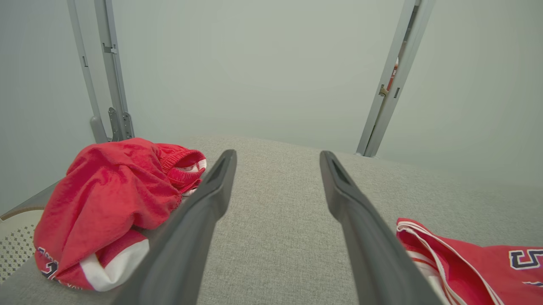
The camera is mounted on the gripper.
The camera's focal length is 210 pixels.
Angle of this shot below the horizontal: 30 deg
